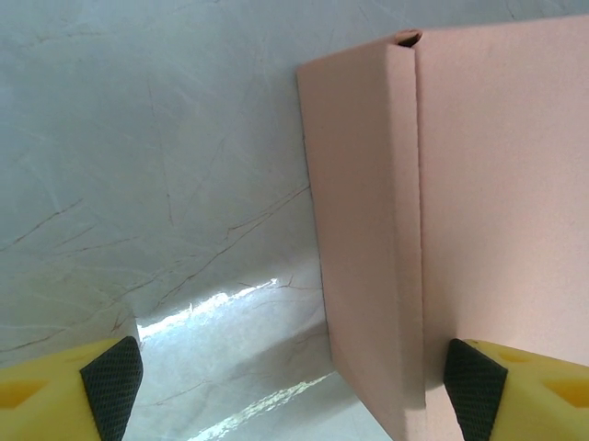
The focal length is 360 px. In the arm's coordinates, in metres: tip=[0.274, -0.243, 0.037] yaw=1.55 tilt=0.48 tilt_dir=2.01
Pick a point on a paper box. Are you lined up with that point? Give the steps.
Paper box: at (446, 135)
Where the gripper would land: (262, 319)
Error right in the image ≈ 0.026 m
Error up in the image ≈ 0.056 m
Image right, in the arm's axes = (cos(yaw), sin(yaw)) = (cos(1.55), sin(1.55)) = (0.021, 1.000)
Image up, in the arm's axes = (-sin(yaw), cos(yaw)) = (-1.000, 0.021)
Move = error right × image right + error up × image up = 0.026 × (0.021, 1.000) + 0.056 × (-1.000, 0.021) = (-0.055, 0.027) m
Target = tip + move = (0.274, -0.243) + (-0.055, 0.027) = (0.219, -0.216) m
Distance to move = √((-0.055)² + 0.027²) = 0.061 m
Lined up (within 0.02 m)? 0.061 ≥ 0.02, so no
